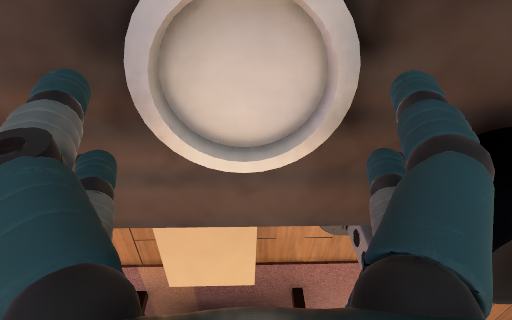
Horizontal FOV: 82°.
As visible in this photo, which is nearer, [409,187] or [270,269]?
[409,187]

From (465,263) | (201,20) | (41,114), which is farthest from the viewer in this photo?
(201,20)

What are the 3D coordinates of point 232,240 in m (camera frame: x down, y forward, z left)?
(0.291, 1.072, 0.085)

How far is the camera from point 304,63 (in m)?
0.131

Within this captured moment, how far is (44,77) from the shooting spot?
0.103 metres

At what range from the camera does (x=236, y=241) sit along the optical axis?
1.076 metres

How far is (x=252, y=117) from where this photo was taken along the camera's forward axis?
0.482ft

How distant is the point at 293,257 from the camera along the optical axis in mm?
1586

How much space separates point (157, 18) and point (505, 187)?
0.552 ft

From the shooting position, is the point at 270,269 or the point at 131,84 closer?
the point at 131,84

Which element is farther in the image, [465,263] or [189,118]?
[189,118]

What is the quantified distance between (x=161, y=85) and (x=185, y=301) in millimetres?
1917

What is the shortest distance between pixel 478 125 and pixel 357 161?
0.217ft

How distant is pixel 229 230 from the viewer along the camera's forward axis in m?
1.036

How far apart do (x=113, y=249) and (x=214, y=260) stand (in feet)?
3.802

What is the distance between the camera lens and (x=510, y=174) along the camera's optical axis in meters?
0.140

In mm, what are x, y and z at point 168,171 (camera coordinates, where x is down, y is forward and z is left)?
(7, 174, 51)

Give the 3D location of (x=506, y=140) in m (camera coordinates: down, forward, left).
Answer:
(-0.010, 0.154, -0.130)

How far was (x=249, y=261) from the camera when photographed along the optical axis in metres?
1.158

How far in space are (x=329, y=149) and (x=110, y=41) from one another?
12.1cm

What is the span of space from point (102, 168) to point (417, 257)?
0.117 metres

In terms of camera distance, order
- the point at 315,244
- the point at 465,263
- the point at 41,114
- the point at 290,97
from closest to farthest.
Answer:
1. the point at 465,263
2. the point at 41,114
3. the point at 290,97
4. the point at 315,244

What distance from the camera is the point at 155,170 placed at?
17.3 centimetres
